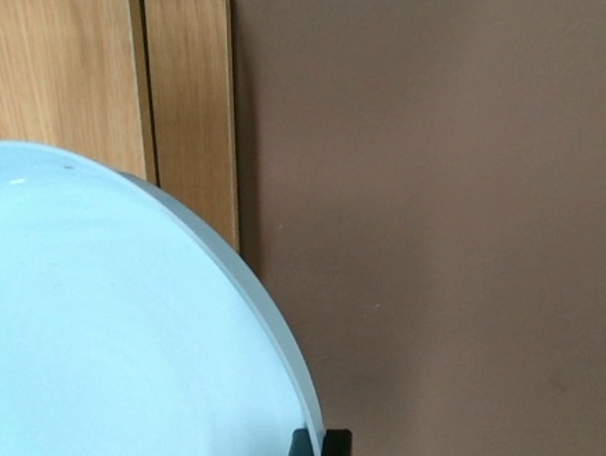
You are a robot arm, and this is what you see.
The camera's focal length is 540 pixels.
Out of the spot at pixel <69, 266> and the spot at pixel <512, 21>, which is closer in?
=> The spot at pixel <69, 266>
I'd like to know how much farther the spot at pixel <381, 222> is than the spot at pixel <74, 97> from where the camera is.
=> 160 mm
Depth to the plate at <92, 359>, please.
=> 197 mm
